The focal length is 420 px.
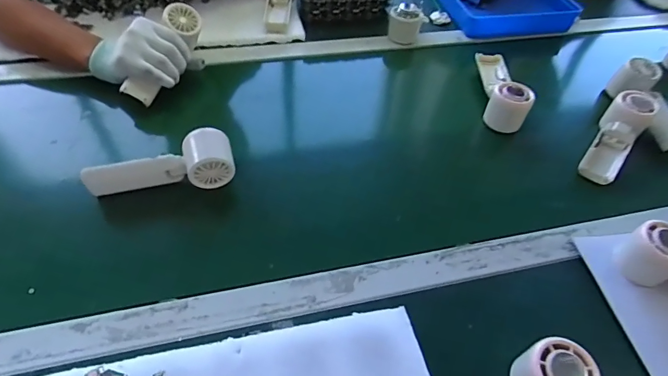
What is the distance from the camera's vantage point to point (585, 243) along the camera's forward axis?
1.705 ft

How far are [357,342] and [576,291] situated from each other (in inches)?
10.00

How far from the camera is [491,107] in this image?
619 millimetres

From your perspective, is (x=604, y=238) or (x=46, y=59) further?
(x=46, y=59)

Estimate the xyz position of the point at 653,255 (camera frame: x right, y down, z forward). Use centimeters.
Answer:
(34.1, 7.3, 44.4)

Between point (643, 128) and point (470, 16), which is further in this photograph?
point (470, 16)

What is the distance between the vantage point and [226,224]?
51.1cm

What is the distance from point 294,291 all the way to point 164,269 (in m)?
0.159

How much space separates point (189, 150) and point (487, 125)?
44.0cm

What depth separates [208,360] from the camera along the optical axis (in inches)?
14.06

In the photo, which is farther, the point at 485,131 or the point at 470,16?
the point at 470,16

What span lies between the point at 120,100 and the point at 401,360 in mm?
530

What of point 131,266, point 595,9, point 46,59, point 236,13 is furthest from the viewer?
point 595,9

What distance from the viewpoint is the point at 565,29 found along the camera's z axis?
80.6 centimetres

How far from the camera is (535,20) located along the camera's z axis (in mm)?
775

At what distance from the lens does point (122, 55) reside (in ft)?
1.839

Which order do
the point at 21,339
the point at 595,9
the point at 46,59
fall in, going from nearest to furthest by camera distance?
the point at 21,339
the point at 46,59
the point at 595,9

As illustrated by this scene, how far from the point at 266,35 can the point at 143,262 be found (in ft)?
1.427

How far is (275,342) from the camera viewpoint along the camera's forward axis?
37.4cm

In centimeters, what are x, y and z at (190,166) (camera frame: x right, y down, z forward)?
(-16.9, -2.5, 48.9)

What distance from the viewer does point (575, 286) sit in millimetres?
455

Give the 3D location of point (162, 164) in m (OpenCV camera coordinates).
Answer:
(-0.203, -0.027, 0.492)

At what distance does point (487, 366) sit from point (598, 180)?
0.312 meters
